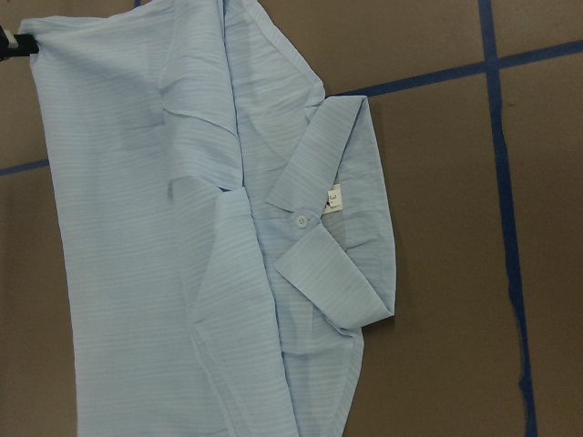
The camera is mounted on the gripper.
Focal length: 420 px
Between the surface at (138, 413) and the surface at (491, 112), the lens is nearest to the surface at (491, 112).
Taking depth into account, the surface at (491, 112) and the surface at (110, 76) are 16.6 inches apart.
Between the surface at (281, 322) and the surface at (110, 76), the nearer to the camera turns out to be the surface at (281, 322).
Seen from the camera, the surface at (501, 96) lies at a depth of 13.6 inches.
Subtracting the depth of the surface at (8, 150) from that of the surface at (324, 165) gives -8.0 inches.
